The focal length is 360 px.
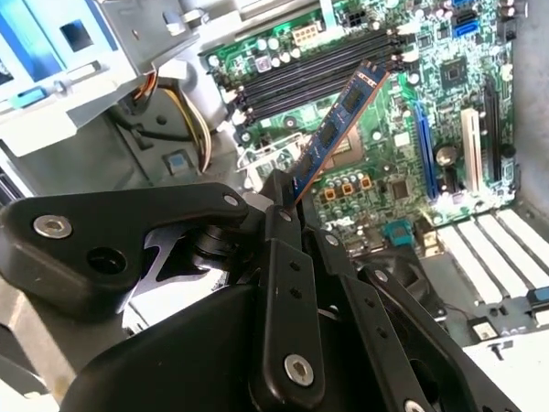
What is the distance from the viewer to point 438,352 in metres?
0.091

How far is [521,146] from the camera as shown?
0.340m

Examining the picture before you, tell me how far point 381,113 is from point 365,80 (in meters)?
0.213

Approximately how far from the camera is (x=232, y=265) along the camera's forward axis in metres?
0.111

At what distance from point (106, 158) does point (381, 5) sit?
25.8 centimetres

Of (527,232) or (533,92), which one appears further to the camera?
(527,232)

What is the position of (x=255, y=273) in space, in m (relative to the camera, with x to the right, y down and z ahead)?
(-0.005, 0.018, 0.094)

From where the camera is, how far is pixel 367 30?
0.292m

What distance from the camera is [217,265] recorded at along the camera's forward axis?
109 millimetres

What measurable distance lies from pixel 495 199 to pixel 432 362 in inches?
13.63

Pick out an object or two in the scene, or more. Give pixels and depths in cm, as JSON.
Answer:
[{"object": "ram", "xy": [337, 134], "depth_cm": 13.6}]

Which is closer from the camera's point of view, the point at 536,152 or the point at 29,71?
the point at 29,71

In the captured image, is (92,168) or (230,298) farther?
(92,168)

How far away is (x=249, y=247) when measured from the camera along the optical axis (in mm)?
109

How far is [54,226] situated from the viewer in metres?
0.069

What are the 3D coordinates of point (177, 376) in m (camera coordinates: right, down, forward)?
(-0.016, 0.028, 0.059)

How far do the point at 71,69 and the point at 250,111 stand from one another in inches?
6.94

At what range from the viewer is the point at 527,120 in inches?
12.49
